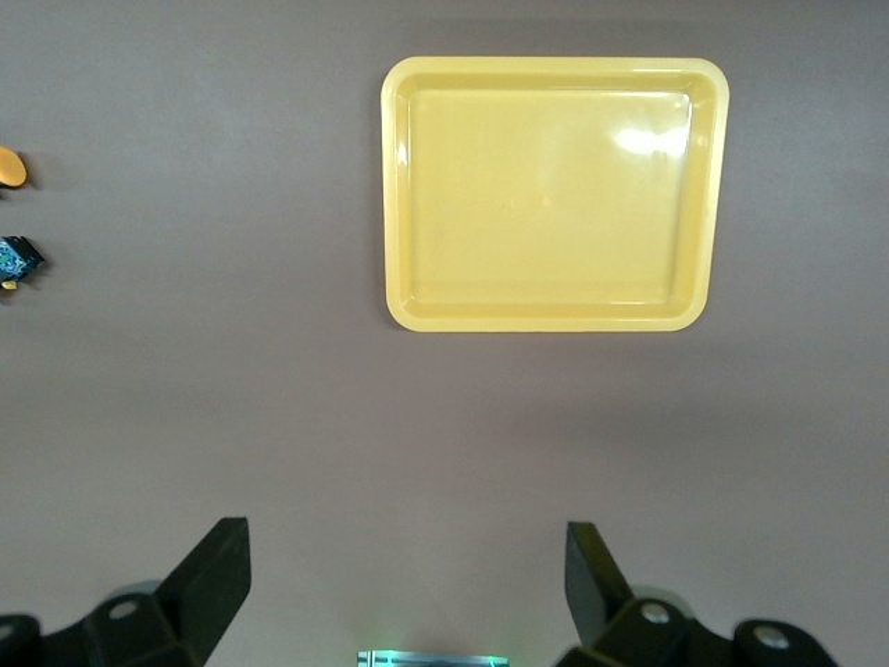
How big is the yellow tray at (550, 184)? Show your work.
Actual size ≈ 33.4 cm
Edges: (385, 193), (717, 193)
Size in the image = 717 − 385 = 332 px
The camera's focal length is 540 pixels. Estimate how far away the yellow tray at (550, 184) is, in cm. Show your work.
Depth = focal length × actual size ÷ size in the image = 540 × 33.4 ÷ 332 = 54.3 cm
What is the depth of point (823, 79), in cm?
53.1
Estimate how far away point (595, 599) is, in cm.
11.9
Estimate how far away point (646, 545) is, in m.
0.66
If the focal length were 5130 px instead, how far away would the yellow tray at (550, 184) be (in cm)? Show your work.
Depth = focal length × actual size ÷ size in the image = 5130 × 33.4 ÷ 332 = 516.1 cm
